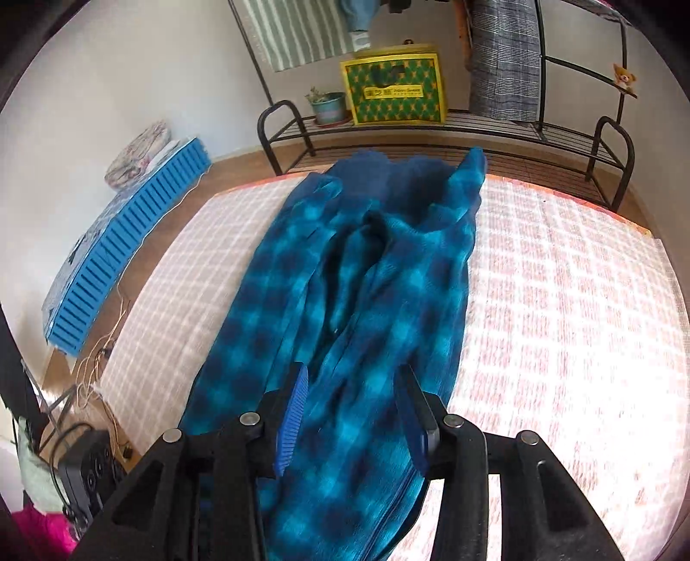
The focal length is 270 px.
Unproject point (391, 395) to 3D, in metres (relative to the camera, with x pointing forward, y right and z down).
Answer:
(0.217, 0.038, 0.083)

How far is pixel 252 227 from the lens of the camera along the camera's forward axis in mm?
472

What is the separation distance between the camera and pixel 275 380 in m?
0.258

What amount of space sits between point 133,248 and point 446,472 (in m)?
1.974

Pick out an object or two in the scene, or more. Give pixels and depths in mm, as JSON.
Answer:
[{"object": "teal plaid fleece garment", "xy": [345, 293], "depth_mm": 280}, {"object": "blue plaid garment", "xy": [345, 327], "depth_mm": 265}, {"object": "checked bedspread", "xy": [560, 302], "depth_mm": 243}]

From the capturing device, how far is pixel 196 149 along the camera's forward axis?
60.84 inches

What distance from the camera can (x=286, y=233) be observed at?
0.341m

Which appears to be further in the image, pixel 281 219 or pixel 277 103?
pixel 277 103

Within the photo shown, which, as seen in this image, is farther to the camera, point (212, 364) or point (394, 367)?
point (212, 364)

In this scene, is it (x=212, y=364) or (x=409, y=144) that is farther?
(x=409, y=144)

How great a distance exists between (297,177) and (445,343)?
48.5cm

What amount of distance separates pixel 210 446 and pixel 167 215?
1.945 m

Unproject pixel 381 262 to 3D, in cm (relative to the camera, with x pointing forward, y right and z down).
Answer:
(26.4, 3.5, -3.7)

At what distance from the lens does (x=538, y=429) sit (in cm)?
18.4

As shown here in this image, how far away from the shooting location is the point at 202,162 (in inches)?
64.30

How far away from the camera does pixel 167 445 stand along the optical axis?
0.057 m

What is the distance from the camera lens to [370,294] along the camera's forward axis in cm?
25.9

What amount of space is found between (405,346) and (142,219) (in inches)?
74.92
